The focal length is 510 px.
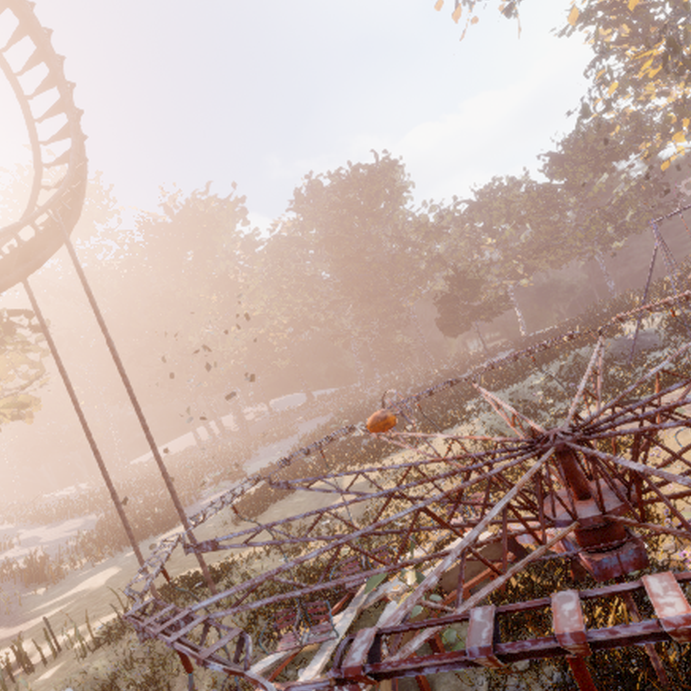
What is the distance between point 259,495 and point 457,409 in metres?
11.3

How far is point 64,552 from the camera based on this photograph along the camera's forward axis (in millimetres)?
27996

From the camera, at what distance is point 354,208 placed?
6206 centimetres

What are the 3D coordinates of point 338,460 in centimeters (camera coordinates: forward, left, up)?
(2559, 46, -589)

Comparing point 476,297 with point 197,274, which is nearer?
point 476,297

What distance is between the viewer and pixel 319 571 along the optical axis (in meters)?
12.9

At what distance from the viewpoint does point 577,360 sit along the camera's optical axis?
1186 inches

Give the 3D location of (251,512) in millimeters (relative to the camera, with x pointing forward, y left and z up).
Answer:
(23350, 4542, -7948)

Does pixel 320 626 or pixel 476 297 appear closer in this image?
pixel 320 626

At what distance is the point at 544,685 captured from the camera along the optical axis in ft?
23.1

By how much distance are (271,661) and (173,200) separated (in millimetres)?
67300

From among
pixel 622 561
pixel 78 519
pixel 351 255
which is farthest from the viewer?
pixel 351 255

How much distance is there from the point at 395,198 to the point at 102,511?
4740cm

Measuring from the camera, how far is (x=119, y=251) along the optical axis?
7107cm

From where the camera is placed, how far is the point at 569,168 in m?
55.7

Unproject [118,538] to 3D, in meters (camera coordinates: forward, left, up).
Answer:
(29.19, 13.87, -11.69)

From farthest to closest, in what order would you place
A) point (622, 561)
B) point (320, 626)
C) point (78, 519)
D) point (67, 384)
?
point (78, 519) → point (67, 384) → point (320, 626) → point (622, 561)

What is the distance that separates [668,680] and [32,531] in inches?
1700

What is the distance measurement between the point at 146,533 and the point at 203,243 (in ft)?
149

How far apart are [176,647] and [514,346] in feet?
170

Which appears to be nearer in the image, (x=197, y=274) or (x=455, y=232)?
(x=455, y=232)

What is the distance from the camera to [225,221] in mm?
74283

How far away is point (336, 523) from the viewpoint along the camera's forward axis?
17.5 meters
